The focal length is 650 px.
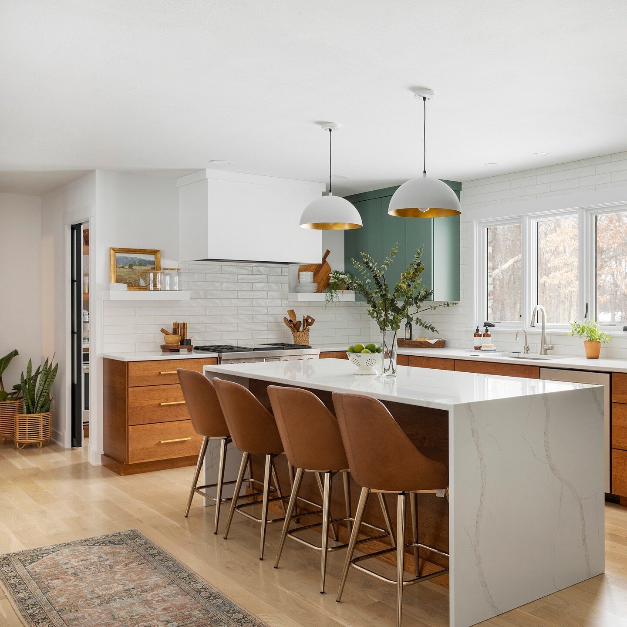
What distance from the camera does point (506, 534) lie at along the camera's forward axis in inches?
108

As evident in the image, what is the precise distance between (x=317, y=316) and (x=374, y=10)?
4.50 meters

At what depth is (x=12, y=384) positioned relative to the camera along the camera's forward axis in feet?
22.5

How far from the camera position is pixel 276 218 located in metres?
5.98

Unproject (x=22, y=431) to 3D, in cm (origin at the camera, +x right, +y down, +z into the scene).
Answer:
(-278, 113, 620)

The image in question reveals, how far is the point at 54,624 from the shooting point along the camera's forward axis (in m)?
2.70

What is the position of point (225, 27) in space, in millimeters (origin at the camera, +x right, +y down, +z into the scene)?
(-373, -1208, 2734)

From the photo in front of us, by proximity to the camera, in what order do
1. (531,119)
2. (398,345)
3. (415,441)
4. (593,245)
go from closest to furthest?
(415,441) < (531,119) < (593,245) < (398,345)

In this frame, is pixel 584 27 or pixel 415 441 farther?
pixel 415 441

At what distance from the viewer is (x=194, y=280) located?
238 inches

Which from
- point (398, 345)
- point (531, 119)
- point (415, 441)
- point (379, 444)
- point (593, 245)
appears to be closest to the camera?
point (379, 444)

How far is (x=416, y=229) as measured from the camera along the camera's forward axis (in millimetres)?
6164

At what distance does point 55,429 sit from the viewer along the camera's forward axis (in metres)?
6.60

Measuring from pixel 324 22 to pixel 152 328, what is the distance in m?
3.73

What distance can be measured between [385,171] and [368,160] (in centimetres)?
46

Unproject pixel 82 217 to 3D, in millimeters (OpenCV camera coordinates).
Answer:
(-2070, -862, 5809)

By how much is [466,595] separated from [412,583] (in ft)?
0.72

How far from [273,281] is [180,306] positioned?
103cm

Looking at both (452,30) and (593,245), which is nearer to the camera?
(452,30)

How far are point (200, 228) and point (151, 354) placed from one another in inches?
46.1

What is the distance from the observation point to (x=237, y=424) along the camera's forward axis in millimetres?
3500

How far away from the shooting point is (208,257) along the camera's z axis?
5621 mm

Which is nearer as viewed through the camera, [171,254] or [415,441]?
[415,441]
